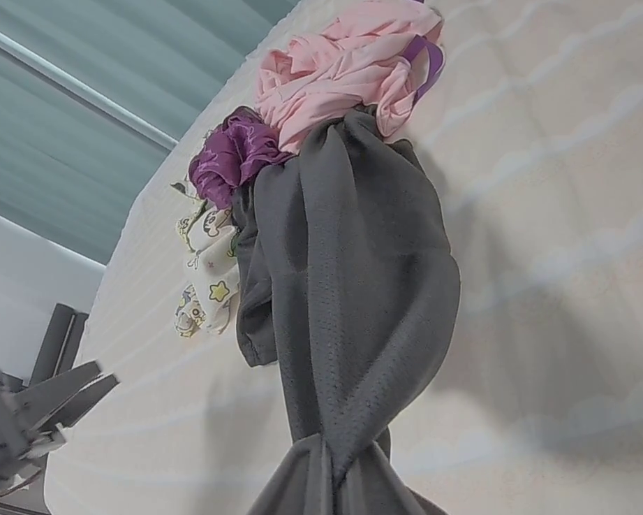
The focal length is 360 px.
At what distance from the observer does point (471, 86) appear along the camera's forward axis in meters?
0.272

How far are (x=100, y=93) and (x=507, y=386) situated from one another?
6.806ft

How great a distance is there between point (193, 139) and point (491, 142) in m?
1.140

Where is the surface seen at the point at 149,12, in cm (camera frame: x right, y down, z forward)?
(-74.1, -104.7, 128.0)

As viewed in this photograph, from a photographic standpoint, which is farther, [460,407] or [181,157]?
[181,157]

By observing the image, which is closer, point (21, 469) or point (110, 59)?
point (21, 469)

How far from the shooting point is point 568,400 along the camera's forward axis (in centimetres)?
13.8

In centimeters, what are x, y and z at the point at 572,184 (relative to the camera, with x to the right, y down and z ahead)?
(14.2, -4.1, 17.7)

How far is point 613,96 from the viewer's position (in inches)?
6.79

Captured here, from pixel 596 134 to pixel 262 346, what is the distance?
0.296m

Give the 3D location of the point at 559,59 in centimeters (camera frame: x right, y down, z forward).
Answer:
(17.4, -14.5, 21.4)

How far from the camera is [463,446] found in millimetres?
165

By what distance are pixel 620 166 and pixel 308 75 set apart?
1.047 feet

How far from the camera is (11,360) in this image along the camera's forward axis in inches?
85.27

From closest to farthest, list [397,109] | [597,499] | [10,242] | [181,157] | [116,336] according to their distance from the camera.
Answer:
[597,499] → [397,109] → [116,336] → [181,157] → [10,242]

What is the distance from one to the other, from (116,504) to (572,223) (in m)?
0.671

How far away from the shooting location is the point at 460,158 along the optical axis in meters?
0.252

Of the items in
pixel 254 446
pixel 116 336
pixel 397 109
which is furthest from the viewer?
pixel 116 336

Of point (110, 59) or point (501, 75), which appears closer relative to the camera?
point (501, 75)

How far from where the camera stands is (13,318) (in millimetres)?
2273

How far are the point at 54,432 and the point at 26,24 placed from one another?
6.473ft

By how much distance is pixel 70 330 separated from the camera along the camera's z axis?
2.424 m

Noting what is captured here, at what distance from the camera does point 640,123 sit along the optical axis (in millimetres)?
154
